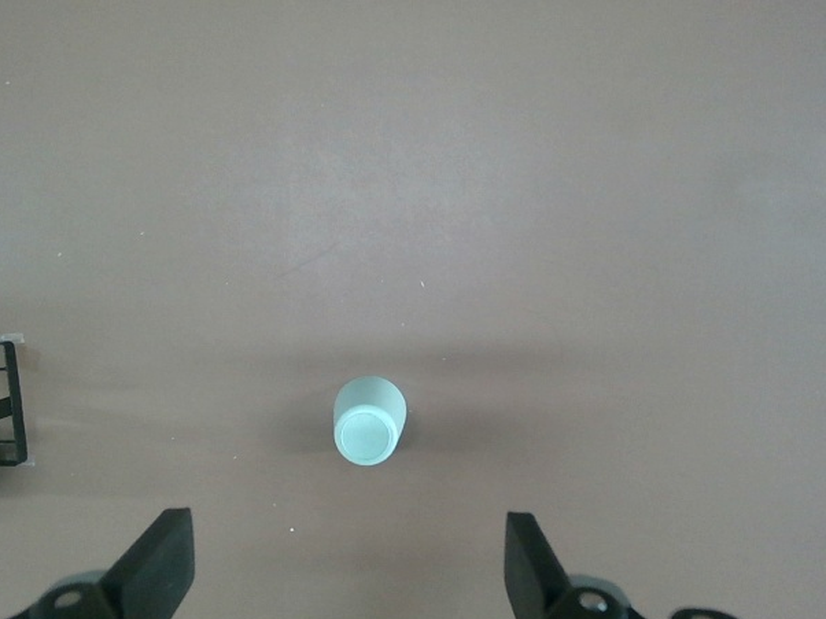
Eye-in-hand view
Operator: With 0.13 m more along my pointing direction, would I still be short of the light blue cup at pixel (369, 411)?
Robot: Yes.
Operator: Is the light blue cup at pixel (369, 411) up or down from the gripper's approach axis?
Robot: Down.
